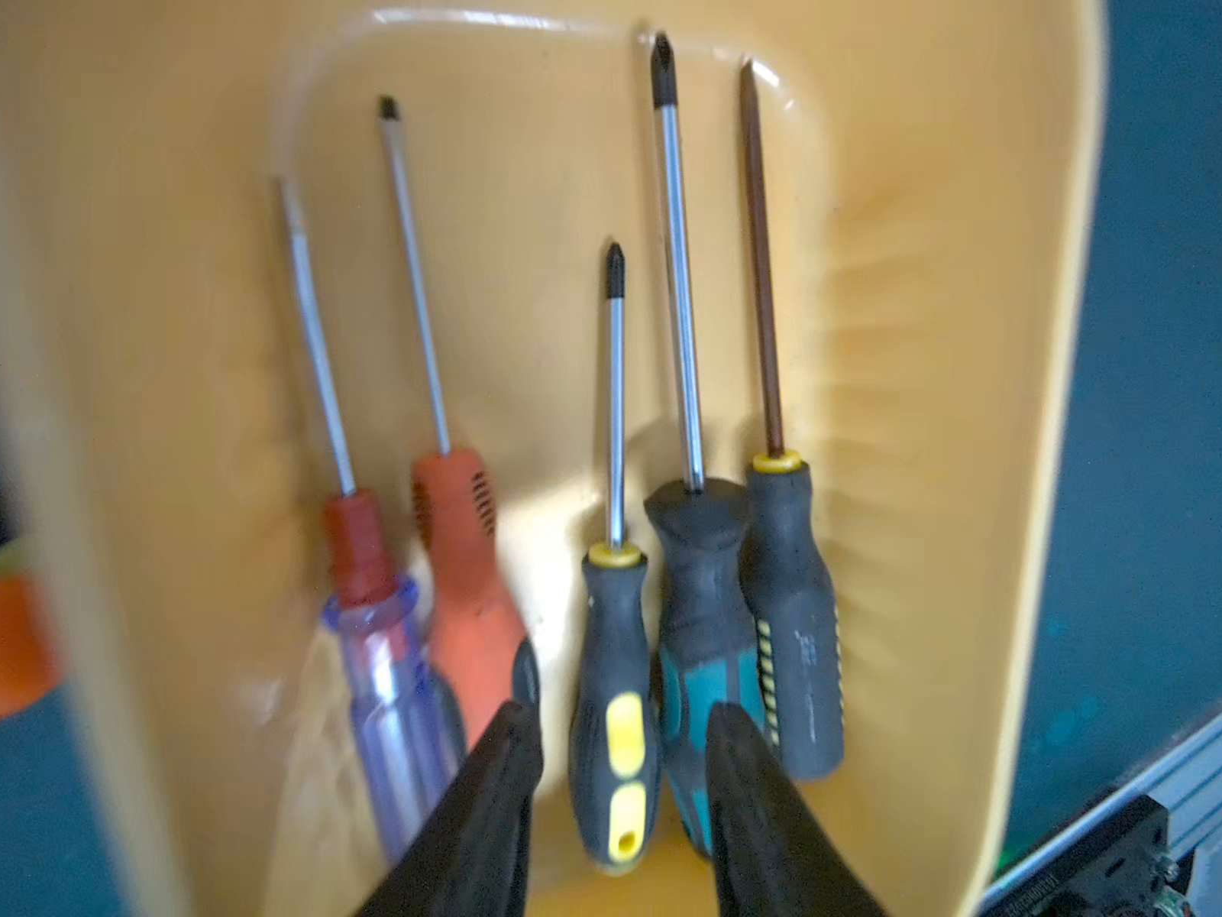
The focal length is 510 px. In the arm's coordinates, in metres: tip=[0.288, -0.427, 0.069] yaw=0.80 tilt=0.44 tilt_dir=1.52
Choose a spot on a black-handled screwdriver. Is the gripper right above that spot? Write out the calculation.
Black-handled screwdriver: at (786, 575)
Spot straight below the gripper: (560, 602)
Error right in the picture ≈ 0.062 m
Error up in the picture ≈ 0.007 m
Picture right, in the arm's axes = (cos(yaw), sin(yaw)) = (cos(0.80), sin(0.80)) = (0.697, 0.717)
Picture up, in the arm's axes = (-sin(yaw), cos(yaw)) = (-0.717, 0.697)
Move = error right * picture right + error up * picture up = 0.062 * (0.697, 0.717) + 0.007 * (-0.717, 0.697) = (0.038, 0.049) m
Goal = tip + move = (0.288, -0.427) + (0.038, 0.049) = (0.326, -0.378) m
Distance to move = sqrt(0.038^2 + 0.049^2) = 0.062 m
Lined up (within 0.02 m)? 0.062 >= 0.02, so no
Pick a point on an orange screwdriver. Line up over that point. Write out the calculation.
Orange screwdriver: at (480, 651)
Spot straight below the gripper: (560, 602)
Error right in the picture ≈ -0.023 m
Error up in the picture ≈ -0.002 m
Picture right, in the arm's axes = (cos(yaw), sin(yaw)) = (cos(0.80), sin(0.80)) = (0.697, 0.717)
Picture up, in the arm's axes = (-sin(yaw), cos(yaw)) = (-0.717, 0.697)
Move = error right * picture right + error up * picture up = -0.023 * (0.697, 0.717) + (-0.002) * (-0.717, 0.697) = (-0.015, -0.018) m
Goal = tip + move = (0.288, -0.427) + (-0.015, -0.018) = (0.273, -0.445) m
Distance to move = sqrt((-0.015)^2 + (-0.018)^2) = 0.023 m
Lined up to begin with (within 0.02 m)? 0.023 >= 0.02, so no
